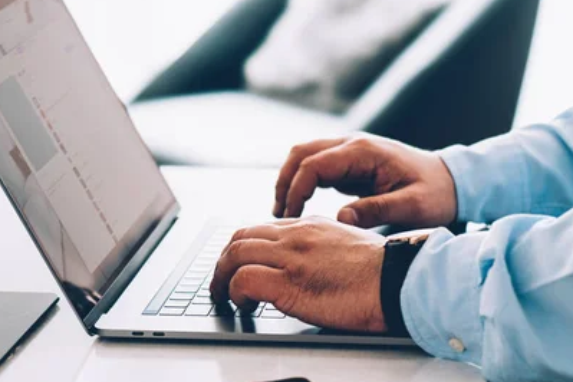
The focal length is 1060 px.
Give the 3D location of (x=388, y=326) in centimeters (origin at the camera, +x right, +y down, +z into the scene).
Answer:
(8, 11, 83)

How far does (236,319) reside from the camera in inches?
34.6

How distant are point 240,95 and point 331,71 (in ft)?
0.85

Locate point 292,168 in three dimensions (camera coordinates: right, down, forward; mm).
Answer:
(6, -24, 1127)

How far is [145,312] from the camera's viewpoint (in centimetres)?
90

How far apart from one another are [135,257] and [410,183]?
300 mm

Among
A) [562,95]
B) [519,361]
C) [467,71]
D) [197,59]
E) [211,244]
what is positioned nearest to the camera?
[519,361]

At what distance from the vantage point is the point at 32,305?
95cm

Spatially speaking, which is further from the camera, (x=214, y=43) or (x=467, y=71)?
(x=214, y=43)

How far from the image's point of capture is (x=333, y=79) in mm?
2529

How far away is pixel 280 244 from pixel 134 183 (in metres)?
0.25

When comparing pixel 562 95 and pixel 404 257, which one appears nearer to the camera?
pixel 404 257

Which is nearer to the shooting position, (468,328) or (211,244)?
(468,328)

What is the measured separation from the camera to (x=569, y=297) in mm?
785

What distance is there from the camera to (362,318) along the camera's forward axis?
833 millimetres

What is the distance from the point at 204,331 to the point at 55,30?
37cm

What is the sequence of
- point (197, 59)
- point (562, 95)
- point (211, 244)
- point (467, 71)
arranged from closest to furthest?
point (211, 244) < point (467, 71) < point (197, 59) < point (562, 95)

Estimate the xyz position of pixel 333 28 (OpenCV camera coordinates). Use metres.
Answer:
(0.11, -0.39, 2.58)

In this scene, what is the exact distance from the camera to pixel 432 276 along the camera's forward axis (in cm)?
83

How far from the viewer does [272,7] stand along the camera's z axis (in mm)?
2766

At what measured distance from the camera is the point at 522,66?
7.33 ft

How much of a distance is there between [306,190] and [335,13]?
1.56 meters

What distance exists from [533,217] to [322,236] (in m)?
0.17
